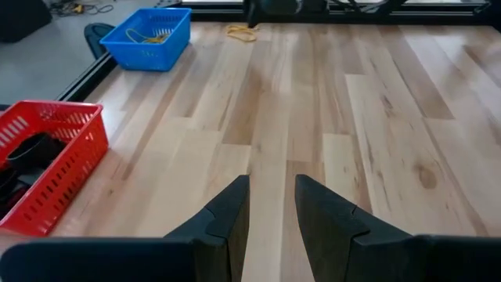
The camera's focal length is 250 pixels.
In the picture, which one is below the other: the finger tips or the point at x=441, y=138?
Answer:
the finger tips
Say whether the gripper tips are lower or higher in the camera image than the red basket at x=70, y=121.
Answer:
lower
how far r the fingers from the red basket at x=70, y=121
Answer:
305 millimetres
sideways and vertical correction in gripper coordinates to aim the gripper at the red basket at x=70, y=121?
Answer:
left by 231 millimetres, down by 23 millimetres
